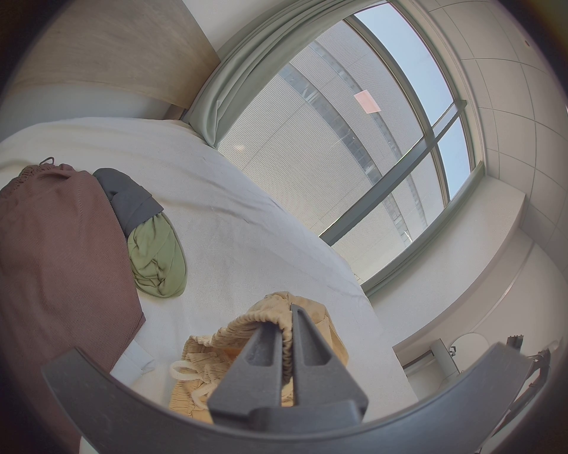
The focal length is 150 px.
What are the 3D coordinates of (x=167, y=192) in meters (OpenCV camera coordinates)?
(-0.292, -0.087, 0.324)

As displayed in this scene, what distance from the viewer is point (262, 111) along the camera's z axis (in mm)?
938

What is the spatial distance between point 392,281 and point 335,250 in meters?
0.962

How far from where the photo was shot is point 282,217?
0.943 metres

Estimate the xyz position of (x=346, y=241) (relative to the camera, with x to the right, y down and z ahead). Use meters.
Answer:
(0.654, 0.147, 1.509)

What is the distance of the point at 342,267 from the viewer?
1226mm

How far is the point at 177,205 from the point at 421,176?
2.015 m

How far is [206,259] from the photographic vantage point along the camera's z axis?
11.85 inches

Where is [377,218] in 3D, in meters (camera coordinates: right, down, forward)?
(0.969, -0.088, 1.420)

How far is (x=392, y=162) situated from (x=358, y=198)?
520 mm

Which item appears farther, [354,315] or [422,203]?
[422,203]

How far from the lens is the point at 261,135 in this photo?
1.028m

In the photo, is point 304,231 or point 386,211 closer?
point 304,231

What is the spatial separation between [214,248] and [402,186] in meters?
1.702

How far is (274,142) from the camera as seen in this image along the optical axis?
1.073 meters

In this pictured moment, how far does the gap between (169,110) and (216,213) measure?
87.5 cm

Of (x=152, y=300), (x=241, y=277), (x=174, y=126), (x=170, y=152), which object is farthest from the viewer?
(x=174, y=126)

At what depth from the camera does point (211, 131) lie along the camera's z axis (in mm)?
816

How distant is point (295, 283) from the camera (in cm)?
50.3

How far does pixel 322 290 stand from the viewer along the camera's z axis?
0.608 m

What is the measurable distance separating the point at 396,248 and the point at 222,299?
209.9 cm

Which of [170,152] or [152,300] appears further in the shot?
[170,152]

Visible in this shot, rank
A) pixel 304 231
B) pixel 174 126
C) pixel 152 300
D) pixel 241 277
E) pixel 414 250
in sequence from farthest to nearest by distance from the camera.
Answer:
pixel 414 250
pixel 304 231
pixel 174 126
pixel 241 277
pixel 152 300
